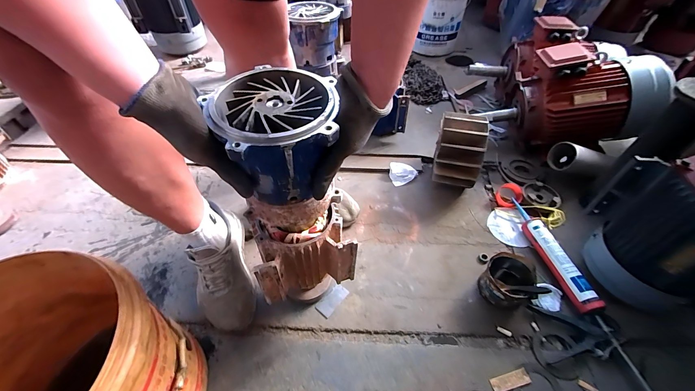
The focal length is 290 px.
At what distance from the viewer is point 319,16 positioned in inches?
29.81

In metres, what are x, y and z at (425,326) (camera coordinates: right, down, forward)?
(0.175, 0.295, 0.664)

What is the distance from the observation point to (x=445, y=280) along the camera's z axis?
0.73 m

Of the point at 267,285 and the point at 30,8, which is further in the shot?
the point at 267,285

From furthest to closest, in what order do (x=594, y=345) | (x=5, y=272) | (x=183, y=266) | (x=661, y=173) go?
1. (x=183, y=266)
2. (x=594, y=345)
3. (x=661, y=173)
4. (x=5, y=272)

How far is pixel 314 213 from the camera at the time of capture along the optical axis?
43.5 centimetres

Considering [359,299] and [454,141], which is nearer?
[359,299]

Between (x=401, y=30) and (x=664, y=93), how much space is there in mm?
896

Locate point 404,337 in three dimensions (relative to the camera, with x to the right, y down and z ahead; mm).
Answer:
(125, 313, 652)

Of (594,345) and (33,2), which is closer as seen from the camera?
(33,2)

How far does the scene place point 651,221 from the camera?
1.884 feet

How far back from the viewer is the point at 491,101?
1.27 metres

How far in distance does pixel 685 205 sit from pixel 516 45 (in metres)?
0.89

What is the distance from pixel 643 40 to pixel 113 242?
2.58 metres

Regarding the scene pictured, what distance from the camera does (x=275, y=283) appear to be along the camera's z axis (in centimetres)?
52.1

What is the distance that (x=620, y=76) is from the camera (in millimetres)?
809

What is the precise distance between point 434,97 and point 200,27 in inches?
52.59

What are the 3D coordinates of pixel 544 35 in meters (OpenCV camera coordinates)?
(0.716, -0.583, 1.071)

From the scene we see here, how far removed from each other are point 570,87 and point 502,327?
71.2 centimetres

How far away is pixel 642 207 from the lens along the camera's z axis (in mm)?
595

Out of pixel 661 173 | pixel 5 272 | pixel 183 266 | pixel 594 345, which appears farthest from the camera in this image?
pixel 183 266

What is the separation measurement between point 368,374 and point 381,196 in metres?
0.49

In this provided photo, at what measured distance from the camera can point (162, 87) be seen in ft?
0.99
